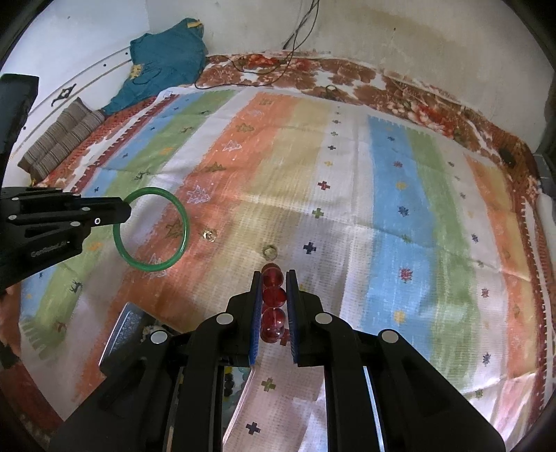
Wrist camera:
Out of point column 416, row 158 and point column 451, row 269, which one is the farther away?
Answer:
point column 416, row 158
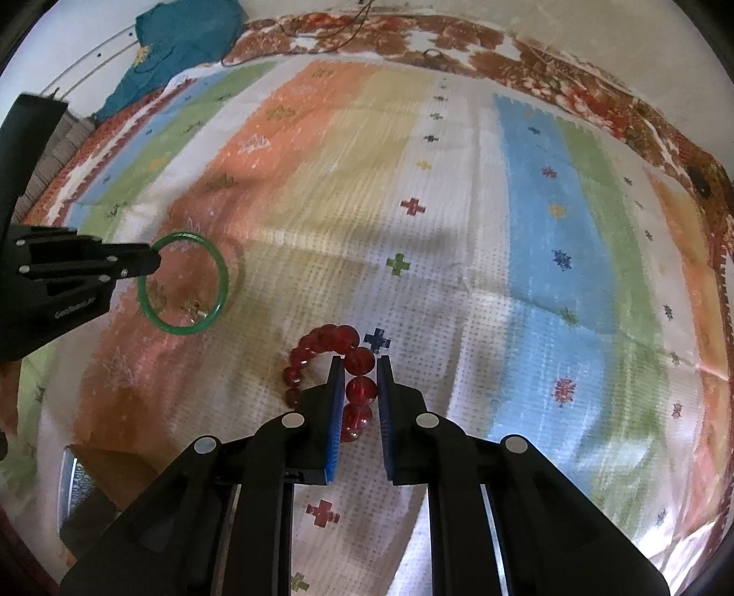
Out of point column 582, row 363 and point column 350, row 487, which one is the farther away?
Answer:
point column 582, row 363
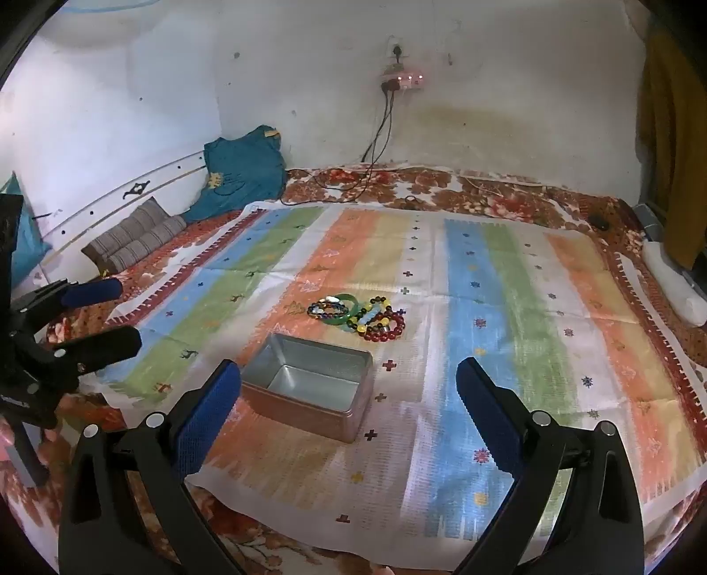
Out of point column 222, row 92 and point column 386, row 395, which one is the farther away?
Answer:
point column 222, row 92
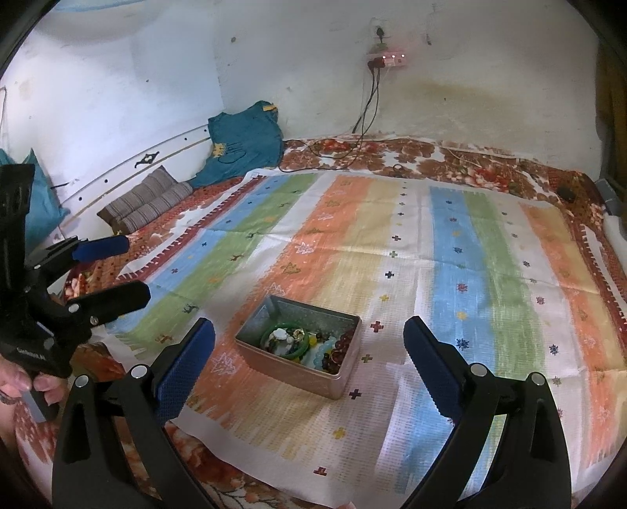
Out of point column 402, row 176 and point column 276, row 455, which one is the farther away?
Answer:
point column 402, row 176
